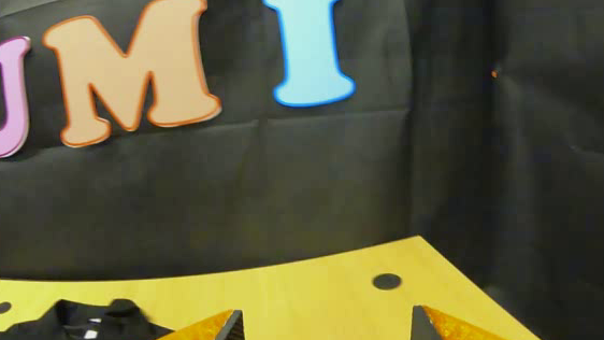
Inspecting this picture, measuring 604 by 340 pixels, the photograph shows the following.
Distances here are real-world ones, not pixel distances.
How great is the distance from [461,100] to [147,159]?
27.94 inches

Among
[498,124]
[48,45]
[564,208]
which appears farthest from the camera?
[498,124]

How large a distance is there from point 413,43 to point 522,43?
29.3cm

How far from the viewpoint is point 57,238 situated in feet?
2.157

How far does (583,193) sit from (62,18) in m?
1.238

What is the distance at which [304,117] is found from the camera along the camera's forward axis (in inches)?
27.75

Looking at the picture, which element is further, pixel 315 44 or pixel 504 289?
pixel 504 289

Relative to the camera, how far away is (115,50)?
0.617 meters

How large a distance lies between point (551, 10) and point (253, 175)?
0.801m

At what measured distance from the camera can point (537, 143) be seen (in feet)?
2.365

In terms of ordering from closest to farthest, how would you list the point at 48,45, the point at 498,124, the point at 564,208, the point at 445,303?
the point at 445,303
the point at 48,45
the point at 564,208
the point at 498,124

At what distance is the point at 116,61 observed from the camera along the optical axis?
62.2 cm

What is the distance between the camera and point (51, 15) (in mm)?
570

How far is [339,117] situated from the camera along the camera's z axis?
2.347 feet

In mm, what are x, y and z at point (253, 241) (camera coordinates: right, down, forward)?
(-104, 169, 731)

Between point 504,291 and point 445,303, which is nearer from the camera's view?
point 445,303

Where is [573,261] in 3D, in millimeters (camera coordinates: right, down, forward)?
(663, 246, 652)

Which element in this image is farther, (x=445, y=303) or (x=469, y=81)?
(x=469, y=81)

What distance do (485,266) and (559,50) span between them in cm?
71.2

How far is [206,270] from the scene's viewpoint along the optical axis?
0.727 meters

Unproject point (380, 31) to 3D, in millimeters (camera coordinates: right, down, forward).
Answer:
(165, -337, 693)

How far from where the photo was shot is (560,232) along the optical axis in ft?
2.258

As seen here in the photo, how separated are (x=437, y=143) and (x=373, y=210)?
230 mm
